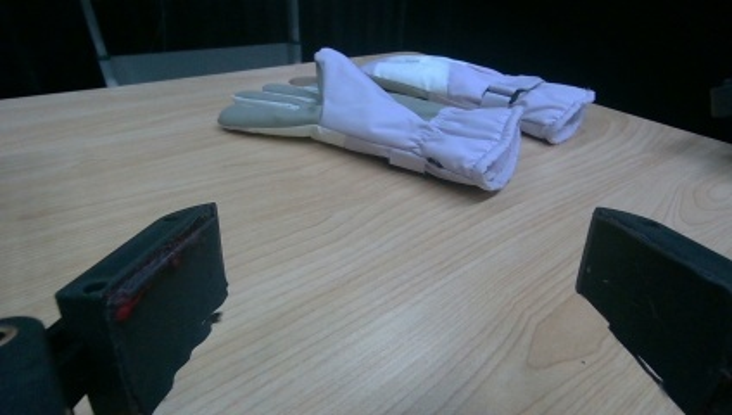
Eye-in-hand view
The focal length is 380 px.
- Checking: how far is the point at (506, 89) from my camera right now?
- 34.6 centimetres
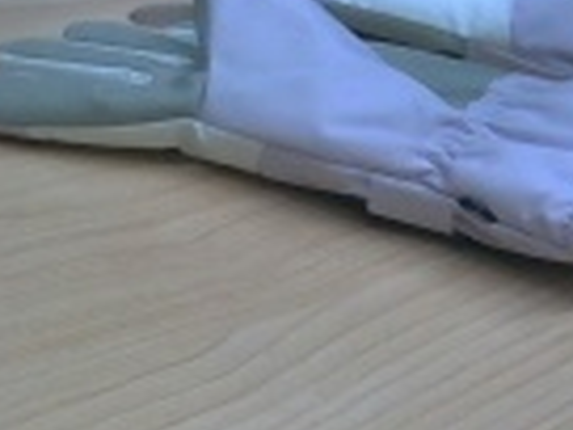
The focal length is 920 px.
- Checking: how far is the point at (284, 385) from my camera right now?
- 21.1 centimetres
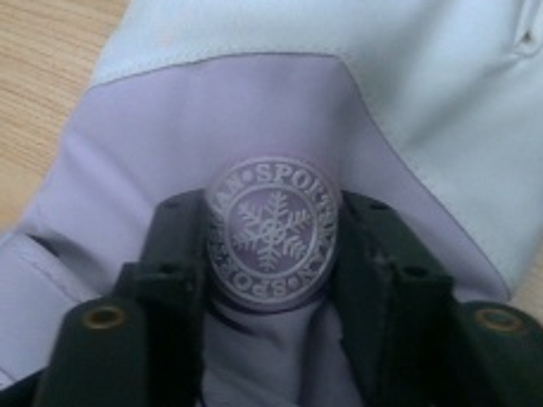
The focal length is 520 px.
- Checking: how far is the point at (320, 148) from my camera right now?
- 9.1 centimetres
